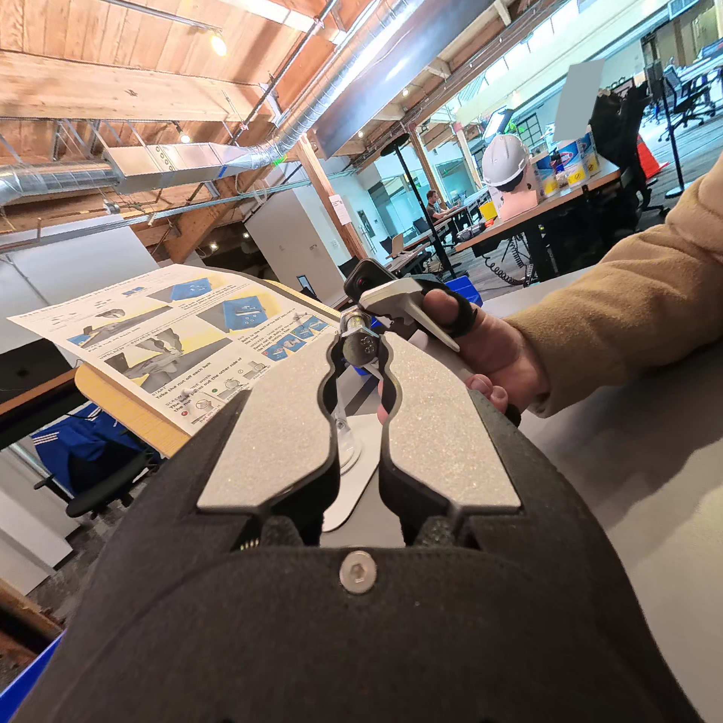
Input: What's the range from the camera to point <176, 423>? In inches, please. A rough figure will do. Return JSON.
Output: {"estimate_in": 13}
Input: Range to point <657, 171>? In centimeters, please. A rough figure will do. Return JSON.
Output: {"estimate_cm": 345}
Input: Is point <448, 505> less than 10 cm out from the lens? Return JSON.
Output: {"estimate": true}
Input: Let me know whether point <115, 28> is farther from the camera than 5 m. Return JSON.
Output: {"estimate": false}
